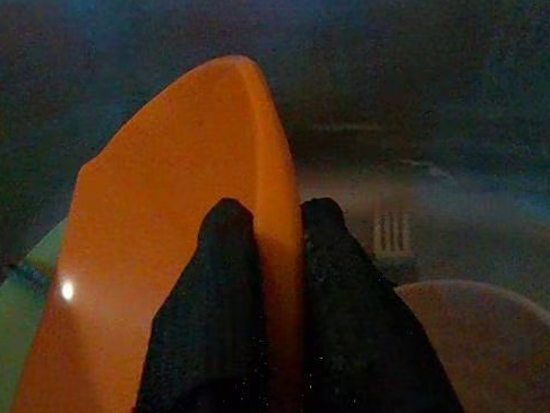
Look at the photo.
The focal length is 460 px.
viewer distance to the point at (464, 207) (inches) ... 13.1
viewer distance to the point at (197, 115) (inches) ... 5.5
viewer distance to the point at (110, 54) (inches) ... 10.9
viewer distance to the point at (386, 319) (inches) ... 2.5
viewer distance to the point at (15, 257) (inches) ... 11.6
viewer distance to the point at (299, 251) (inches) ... 3.0
